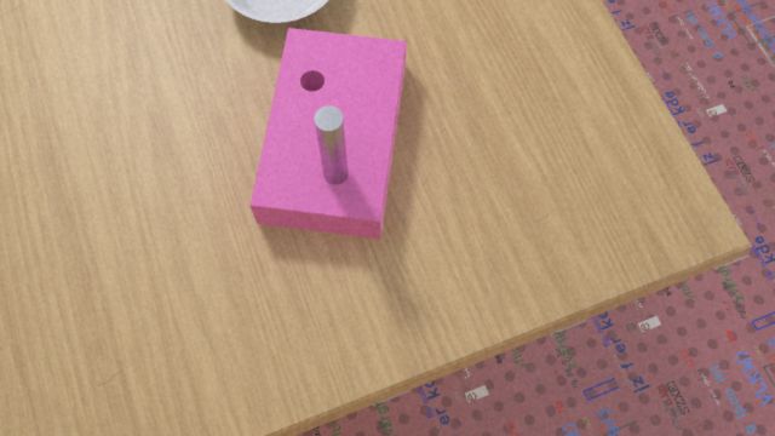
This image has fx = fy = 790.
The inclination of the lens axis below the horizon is 67°.
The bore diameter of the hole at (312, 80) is 1.6 cm.
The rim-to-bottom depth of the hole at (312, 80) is 1.8 cm.
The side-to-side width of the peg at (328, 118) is 1.5 cm.
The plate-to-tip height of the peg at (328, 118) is 6.7 cm.
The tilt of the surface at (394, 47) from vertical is 90°.
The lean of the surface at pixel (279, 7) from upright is 90°.
